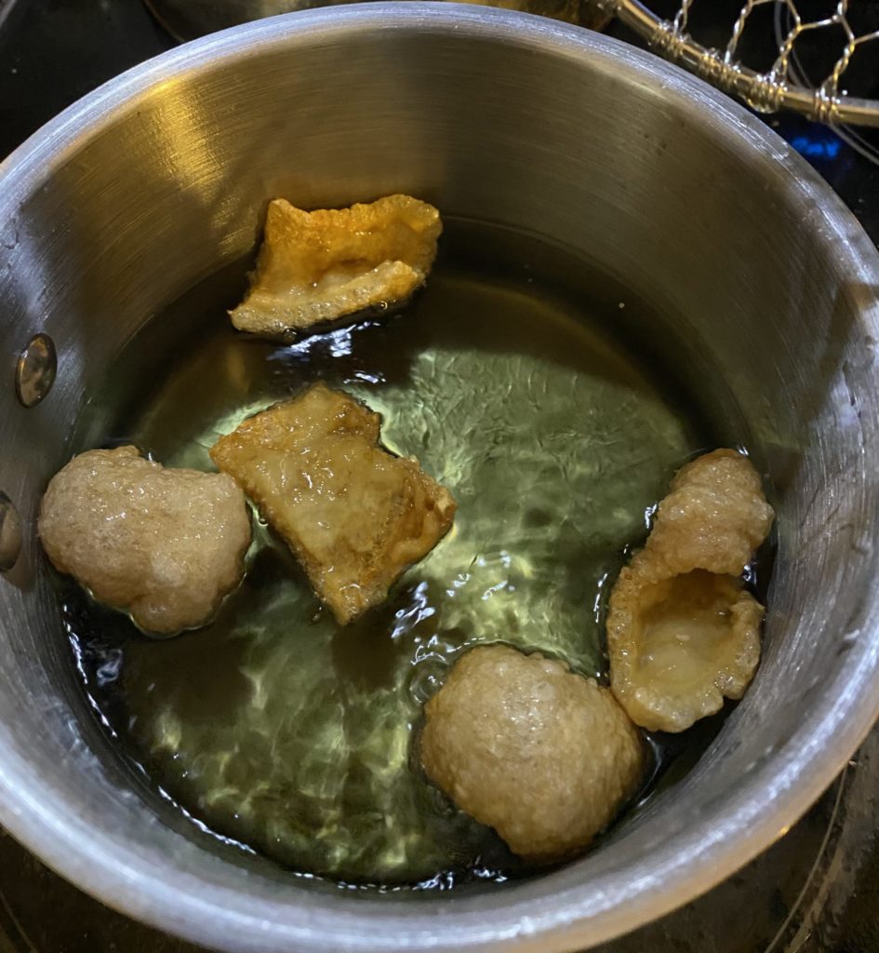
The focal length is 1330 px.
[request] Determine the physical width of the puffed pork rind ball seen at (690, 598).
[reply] 3 cm
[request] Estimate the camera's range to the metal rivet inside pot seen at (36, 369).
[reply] 26 cm
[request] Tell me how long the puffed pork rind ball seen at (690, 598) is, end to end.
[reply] 6 cm
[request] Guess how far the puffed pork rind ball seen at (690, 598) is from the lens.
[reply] 27 cm
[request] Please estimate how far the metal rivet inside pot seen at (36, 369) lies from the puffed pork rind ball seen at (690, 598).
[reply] 14 cm
